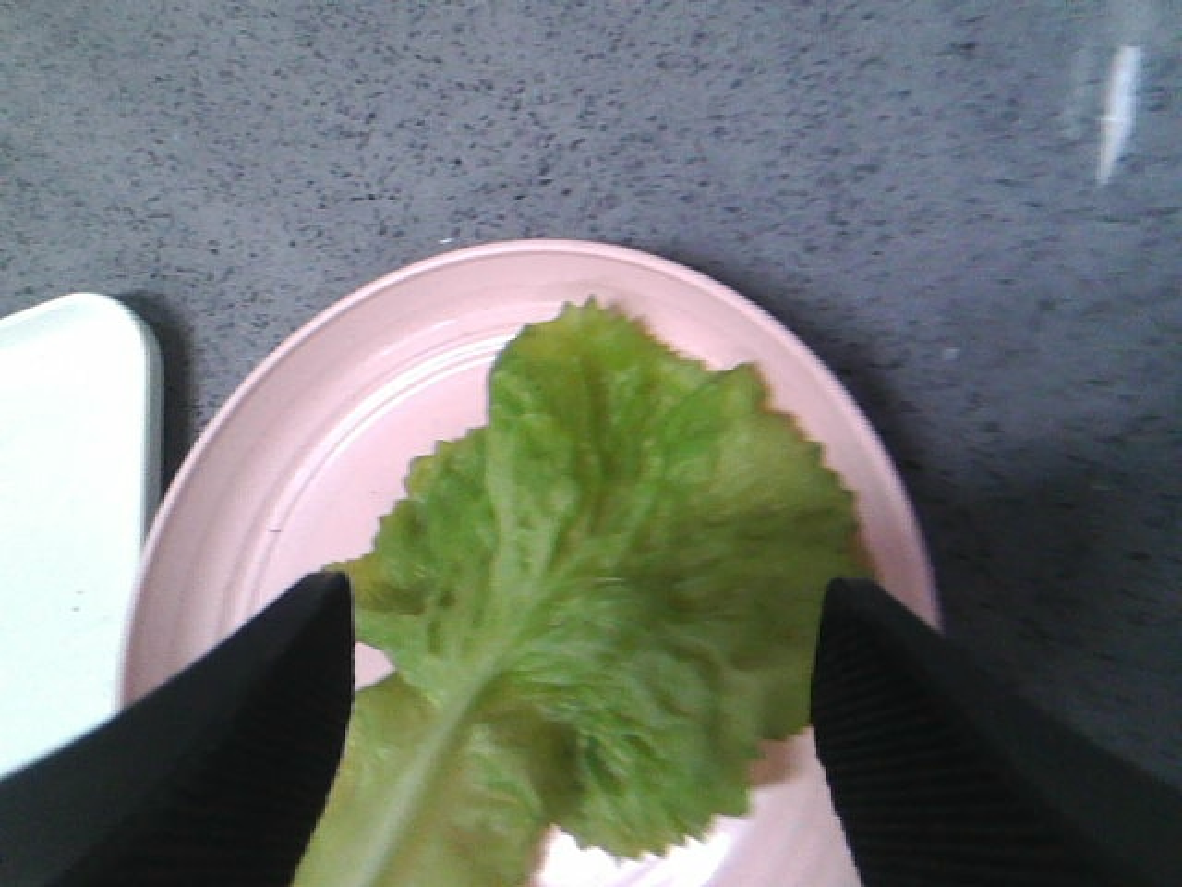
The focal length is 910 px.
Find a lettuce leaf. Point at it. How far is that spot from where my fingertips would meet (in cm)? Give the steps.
Where the fingertips would meet: pixel (592, 643), depth ≈ 12.0 cm
Lettuce leaf: pixel (610, 557), depth ≈ 20.9 cm
Forward = object depth − fingertip depth = 20.9 − 12.0 = 8.9 cm
Right of the fingertips ≈ 0.4 cm
Down from the fingertips ≈ 0.2 cm
Straight-line distance = √(forward² + right² + down²) = √(8.9² + 0.4² + 0.2²) = 8.9 cm
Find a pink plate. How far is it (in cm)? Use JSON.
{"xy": [242, 501], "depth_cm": 24.7}
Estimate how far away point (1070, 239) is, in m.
0.21
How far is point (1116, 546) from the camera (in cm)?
19.1
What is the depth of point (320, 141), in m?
0.30
